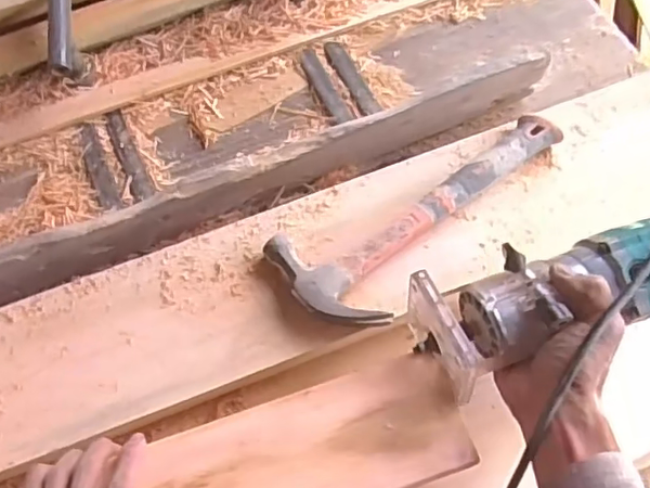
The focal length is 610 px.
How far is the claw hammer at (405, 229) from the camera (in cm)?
60.1
